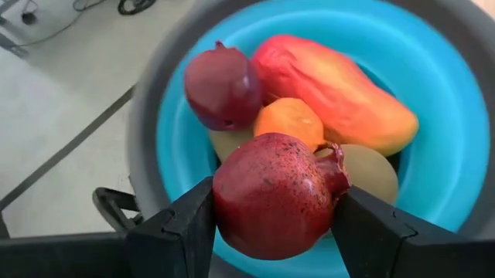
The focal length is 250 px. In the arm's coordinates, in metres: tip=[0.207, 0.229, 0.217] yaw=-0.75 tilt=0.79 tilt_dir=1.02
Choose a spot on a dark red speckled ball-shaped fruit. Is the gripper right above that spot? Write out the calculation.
Dark red speckled ball-shaped fruit: pixel (275, 196)
Going straight down, the gripper lands at: (272, 185)
Gap right in the image ≈ 0.004 m
Gap up in the image ≈ -0.010 m
Image right, in the arm's axes = (cos(yaw), sin(yaw)) = (cos(-0.75), sin(-0.75)) = (0.732, -0.682)
Image up, in the arm's axes = (-sin(yaw), cos(yaw)) = (0.682, 0.732)
Move = gap right × image right + gap up × image up = 0.004 × (0.732, -0.682) + (-0.010) × (0.682, 0.732) = (-0.004, -0.010) m
Target = tip + move = (0.207, 0.229) + (-0.004, -0.010) = (0.203, 0.219) m
Distance to move = √((-0.004)² + (-0.010)²) = 0.011 m
Lined up (within 0.02 m)? 0.011 < 0.02, so yes
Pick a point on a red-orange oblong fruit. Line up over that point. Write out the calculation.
Red-orange oblong fruit: pixel (332, 88)
Going straight down, the gripper lands at: (272, 185)
Gap right in the image ≈ 0.035 m
Gap up in the image ≈ 0.063 m
Image right, in the arm's axes = (cos(yaw), sin(yaw)) = (cos(-0.75), sin(-0.75)) = (0.732, -0.682)
Image up, in the arm's axes = (-sin(yaw), cos(yaw)) = (0.682, 0.732)
Move = gap right × image right + gap up × image up = 0.035 × (0.732, -0.682) + 0.063 × (0.682, 0.732) = (0.069, 0.022) m
Target = tip + move = (0.207, 0.229) + (0.069, 0.022) = (0.276, 0.251) m
Distance to move = √(0.069² + 0.022²) = 0.072 m
Lined up before moving (within 0.02 m)? 0.072 ≥ 0.02, so no
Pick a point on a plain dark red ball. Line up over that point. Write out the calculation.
Plain dark red ball: pixel (223, 87)
Going straight down, the gripper lands at: (272, 185)
Gap right in the image ≈ -0.024 m
Gap up in the image ≈ 0.052 m
Image right, in the arm's axes = (cos(yaw), sin(yaw)) = (cos(-0.75), sin(-0.75)) = (0.732, -0.682)
Image up, in the arm's axes = (-sin(yaw), cos(yaw)) = (0.682, 0.732)
Move = gap right × image right + gap up × image up = -0.024 × (0.732, -0.682) + 0.052 × (0.682, 0.732) = (0.018, 0.054) m
Target = tip + move = (0.207, 0.229) + (0.018, 0.054) = (0.225, 0.283) m
Distance to move = √(0.018² + 0.054²) = 0.057 m
Lined up before moving (within 0.02 m)? 0.057 ≥ 0.02, so no
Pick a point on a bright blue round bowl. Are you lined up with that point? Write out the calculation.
Bright blue round bowl: pixel (441, 154)
Going straight down, the gripper lands at: (272, 185)
Gap right in the image ≈ 0.089 m
Gap up in the image ≈ 0.022 m
Image right, in the arm's axes = (cos(yaw), sin(yaw)) = (cos(-0.75), sin(-0.75)) = (0.732, -0.682)
Image up, in the arm's axes = (-sin(yaw), cos(yaw)) = (0.682, 0.732)
Move = gap right × image right + gap up × image up = 0.089 × (0.732, -0.682) + 0.022 × (0.682, 0.732) = (0.080, -0.045) m
Target = tip + move = (0.207, 0.229) + (0.080, -0.045) = (0.287, 0.184) m
Distance to move = √(0.080² + (-0.045)²) = 0.092 m
Lined up (within 0.02 m)? 0.092 ≥ 0.02, so no
